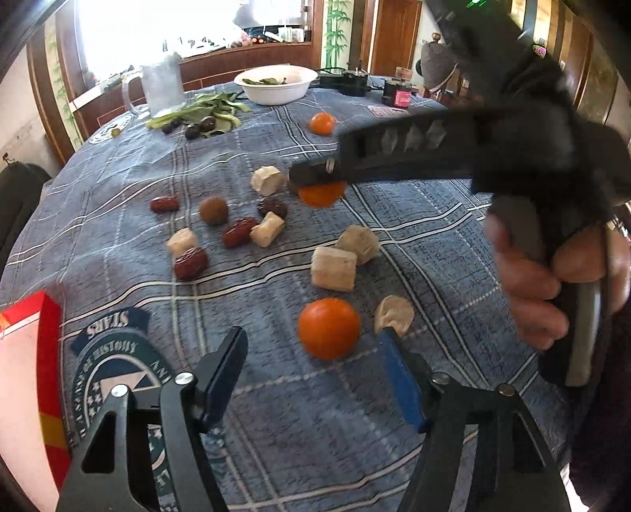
How much distance separates the camera from the blue plaid tablecloth at (414, 221) (inches)? Answer: ~7.8 inches
Check: point (314, 319) nearer than 2 inches to camera? Answer: No
what's the real distance point (232, 97) to the blue plaid tablecloth at (414, 221)
Use inches. Answer: ~16.9 inches
distance from point (413, 243) to point (330, 464) (inches)? Answer: ~6.6 inches
